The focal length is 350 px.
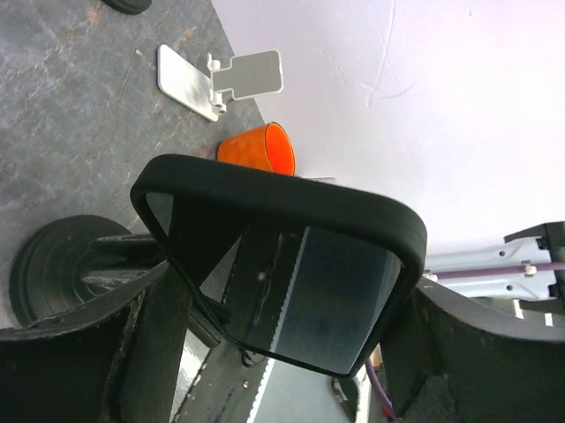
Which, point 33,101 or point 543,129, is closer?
point 33,101

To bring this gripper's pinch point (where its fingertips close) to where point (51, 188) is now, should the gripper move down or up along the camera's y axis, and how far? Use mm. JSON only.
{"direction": "up", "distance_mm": 39}

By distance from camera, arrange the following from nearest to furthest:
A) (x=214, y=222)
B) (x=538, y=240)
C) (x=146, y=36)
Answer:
(x=214, y=222) → (x=538, y=240) → (x=146, y=36)

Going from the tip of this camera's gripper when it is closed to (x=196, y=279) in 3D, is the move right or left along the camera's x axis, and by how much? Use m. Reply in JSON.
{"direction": "left", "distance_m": 0.029}

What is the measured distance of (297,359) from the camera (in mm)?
146

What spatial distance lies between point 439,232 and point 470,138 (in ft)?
0.710

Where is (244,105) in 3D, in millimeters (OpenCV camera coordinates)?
(-74, -187, 601)

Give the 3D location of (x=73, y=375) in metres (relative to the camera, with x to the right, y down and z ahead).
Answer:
(-0.039, 0.030, 0.063)

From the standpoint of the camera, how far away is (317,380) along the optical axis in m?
0.650

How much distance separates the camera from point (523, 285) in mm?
338

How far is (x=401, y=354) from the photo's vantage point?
105 mm

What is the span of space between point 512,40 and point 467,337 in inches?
24.43

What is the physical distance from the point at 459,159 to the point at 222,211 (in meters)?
0.661

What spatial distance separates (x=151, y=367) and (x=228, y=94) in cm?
40.9

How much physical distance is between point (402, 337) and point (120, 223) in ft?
0.997

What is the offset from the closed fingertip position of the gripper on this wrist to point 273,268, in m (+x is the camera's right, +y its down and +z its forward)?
(-0.003, -0.002, -0.047)

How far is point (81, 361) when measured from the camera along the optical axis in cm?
6.5

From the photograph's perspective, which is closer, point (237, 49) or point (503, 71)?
point (503, 71)

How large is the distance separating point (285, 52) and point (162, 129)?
311 millimetres

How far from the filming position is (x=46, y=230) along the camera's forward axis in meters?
0.262

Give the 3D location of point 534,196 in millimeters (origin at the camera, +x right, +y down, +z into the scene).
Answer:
(470, -30, 652)

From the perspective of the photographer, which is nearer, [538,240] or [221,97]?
[538,240]

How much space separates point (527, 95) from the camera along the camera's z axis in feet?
1.830

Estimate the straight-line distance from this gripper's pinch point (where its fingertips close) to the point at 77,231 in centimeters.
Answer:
21.4

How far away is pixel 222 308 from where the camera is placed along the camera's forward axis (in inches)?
5.19

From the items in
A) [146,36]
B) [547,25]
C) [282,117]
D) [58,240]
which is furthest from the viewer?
[282,117]

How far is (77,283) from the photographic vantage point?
0.269 meters
